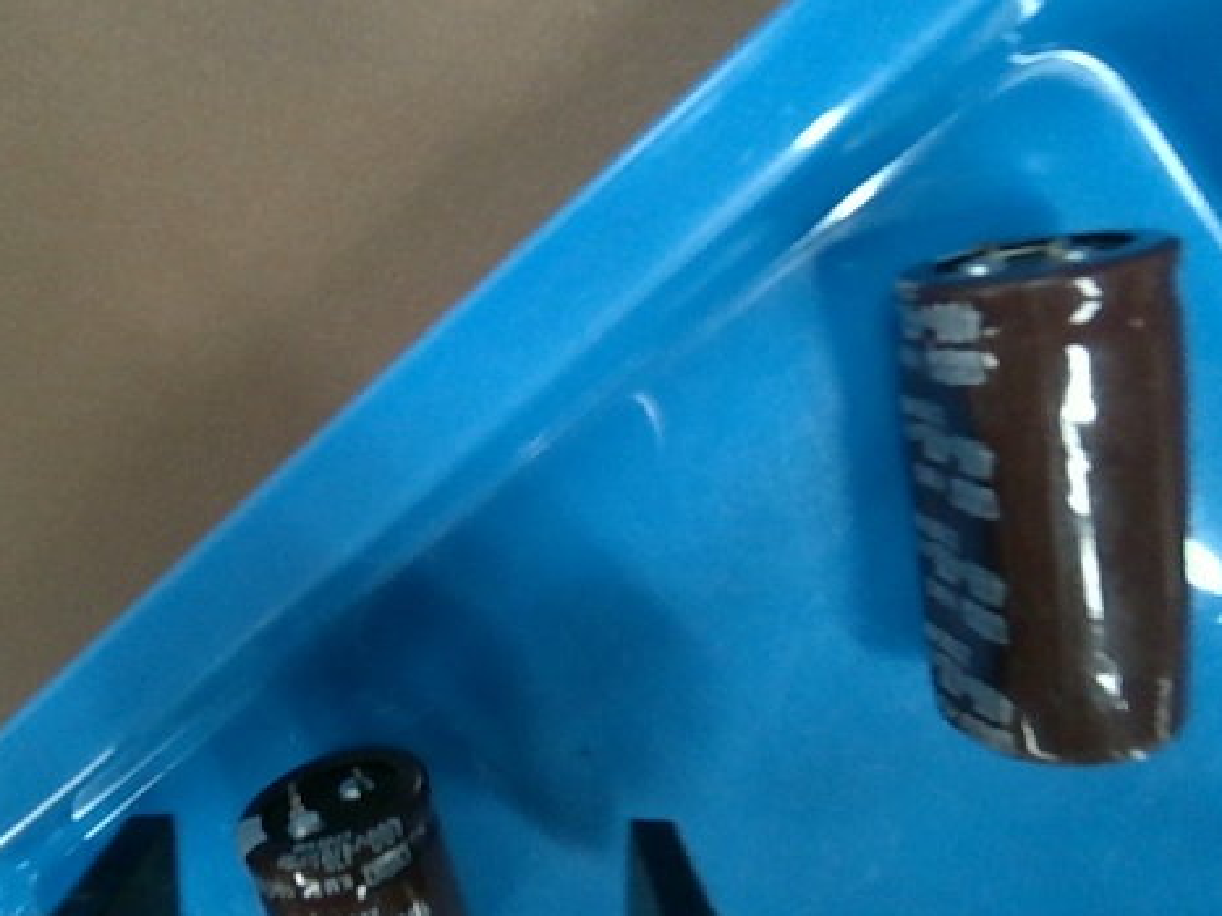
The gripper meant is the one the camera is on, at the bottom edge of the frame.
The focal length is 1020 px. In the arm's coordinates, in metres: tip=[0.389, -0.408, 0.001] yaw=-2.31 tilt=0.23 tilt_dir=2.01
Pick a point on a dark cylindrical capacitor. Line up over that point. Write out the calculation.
Dark cylindrical capacitor: at (1045, 401)
Spot straight below the gripper: (400, 894)
Error right in the picture ≈ 0.079 m
Error up in the picture ≈ 0.084 m
Picture right, in the arm's axes = (cos(yaw), sin(yaw)) = (cos(-2.31), sin(-2.31)) = (-0.674, -0.739)
Picture up, in the arm's axes = (-sin(yaw), cos(yaw)) = (0.739, -0.674)
Move = error right · picture right + error up · picture up = 0.079 · (-0.674, -0.739) + 0.084 · (0.739, -0.674) = (0.009, -0.115) m
New position = tip + move = (0.389, -0.408) + (0.009, -0.115) = (0.398, -0.523) m
Distance to move = √(0.009² + (-0.115)²) = 0.115 m
Lined up already (within 0.02 m)? 0.115 ≥ 0.02, so no
